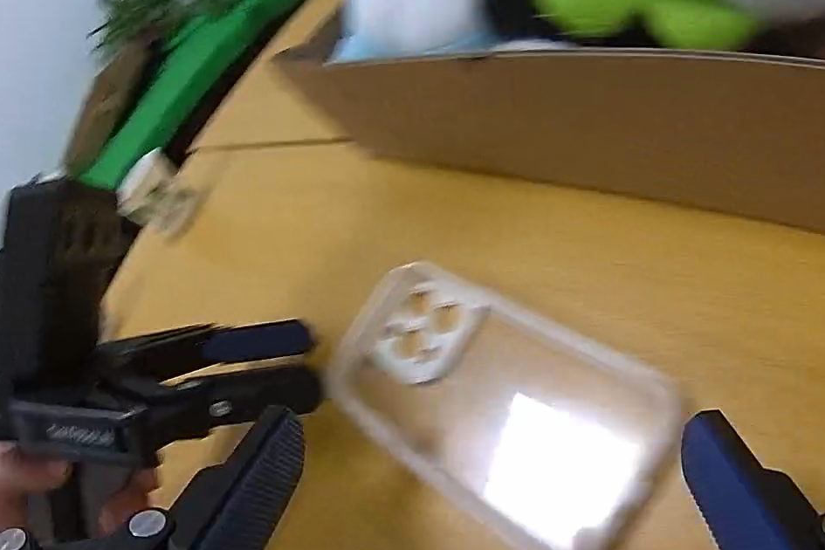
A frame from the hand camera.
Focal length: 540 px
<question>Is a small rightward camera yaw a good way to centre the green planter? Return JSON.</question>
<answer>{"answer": "no"}</answer>
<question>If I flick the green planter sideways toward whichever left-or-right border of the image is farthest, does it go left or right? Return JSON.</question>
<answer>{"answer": "right"}</answer>
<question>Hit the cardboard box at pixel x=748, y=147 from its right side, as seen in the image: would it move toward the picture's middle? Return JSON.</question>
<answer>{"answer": "yes"}</answer>
